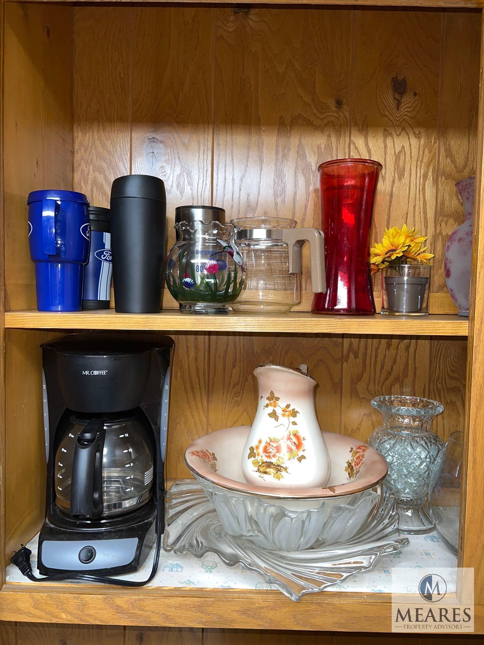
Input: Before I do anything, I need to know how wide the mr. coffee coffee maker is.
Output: about 16.9 cm
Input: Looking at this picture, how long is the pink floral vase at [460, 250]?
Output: about 21.1 cm
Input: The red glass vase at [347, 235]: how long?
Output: about 23.9 cm
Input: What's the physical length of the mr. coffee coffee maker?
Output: about 35.3 cm
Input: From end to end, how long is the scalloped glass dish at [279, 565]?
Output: about 32.7 cm
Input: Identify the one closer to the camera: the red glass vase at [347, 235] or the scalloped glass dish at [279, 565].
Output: the scalloped glass dish
